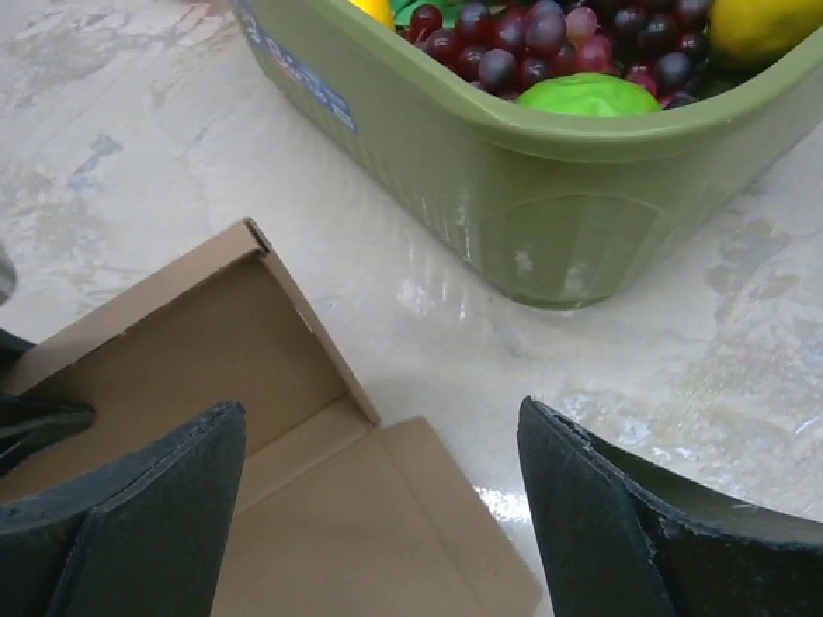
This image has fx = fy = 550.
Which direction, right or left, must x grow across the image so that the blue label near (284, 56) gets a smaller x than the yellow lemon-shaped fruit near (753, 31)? right
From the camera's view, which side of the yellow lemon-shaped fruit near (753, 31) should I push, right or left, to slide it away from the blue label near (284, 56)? left
